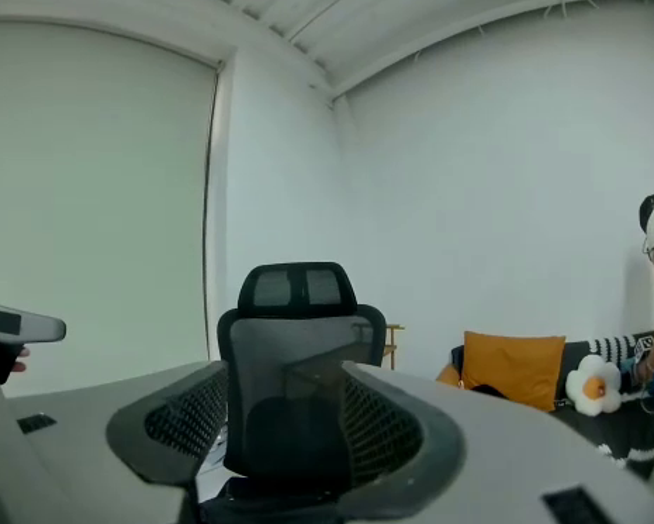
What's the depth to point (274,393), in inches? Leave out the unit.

23.2

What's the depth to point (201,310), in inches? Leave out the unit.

35.5

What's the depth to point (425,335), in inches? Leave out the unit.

57.4

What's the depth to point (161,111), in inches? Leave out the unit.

29.8

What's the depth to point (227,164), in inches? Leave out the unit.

33.7

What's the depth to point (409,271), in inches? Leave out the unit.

60.5

